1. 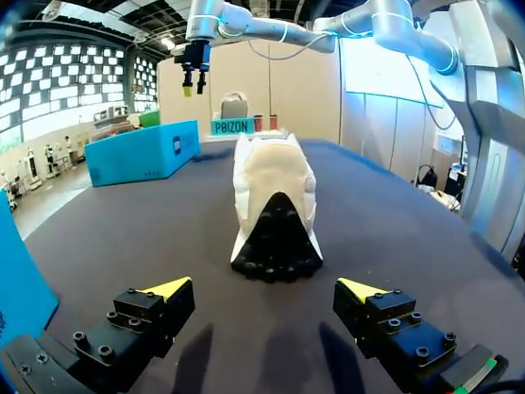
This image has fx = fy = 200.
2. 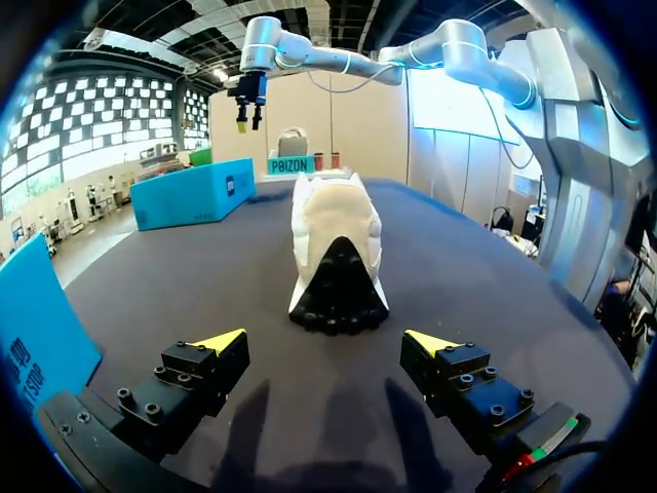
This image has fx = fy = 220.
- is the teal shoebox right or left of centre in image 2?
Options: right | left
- left
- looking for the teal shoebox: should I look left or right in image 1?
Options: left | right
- left
